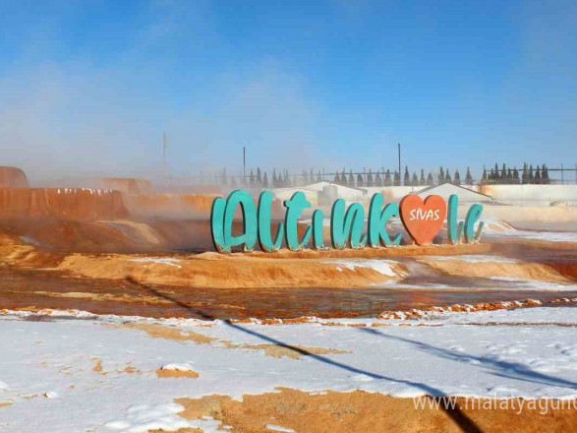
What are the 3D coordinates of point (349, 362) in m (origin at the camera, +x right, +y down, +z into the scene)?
(0.98, 2.35, 11.17)

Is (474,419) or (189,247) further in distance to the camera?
(189,247)

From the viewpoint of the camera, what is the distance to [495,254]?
36421mm

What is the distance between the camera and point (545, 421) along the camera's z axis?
8.35m

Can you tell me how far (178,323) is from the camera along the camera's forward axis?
51.1 feet

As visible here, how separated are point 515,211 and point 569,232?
2092cm

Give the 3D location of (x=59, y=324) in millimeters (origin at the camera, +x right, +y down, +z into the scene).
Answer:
(-4940, 2325, 14546)

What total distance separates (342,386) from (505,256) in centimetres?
2714

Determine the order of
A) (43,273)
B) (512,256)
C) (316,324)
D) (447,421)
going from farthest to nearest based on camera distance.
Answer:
1. (512,256)
2. (43,273)
3. (316,324)
4. (447,421)

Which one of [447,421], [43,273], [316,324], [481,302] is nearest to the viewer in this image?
[447,421]

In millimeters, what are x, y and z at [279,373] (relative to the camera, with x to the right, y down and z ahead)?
(-135, 2335, 10248)

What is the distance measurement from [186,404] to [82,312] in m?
9.84

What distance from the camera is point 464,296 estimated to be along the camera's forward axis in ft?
77.0

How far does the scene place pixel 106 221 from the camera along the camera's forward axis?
42.1 meters

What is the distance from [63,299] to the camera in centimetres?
2066

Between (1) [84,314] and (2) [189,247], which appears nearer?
(1) [84,314]

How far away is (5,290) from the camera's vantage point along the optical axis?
22129 mm

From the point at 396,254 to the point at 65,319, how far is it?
69.3 feet

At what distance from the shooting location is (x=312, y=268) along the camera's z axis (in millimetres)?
27372

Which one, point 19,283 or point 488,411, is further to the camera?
point 19,283

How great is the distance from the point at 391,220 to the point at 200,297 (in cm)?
3272

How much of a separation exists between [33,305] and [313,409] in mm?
12709

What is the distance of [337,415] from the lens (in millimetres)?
8441
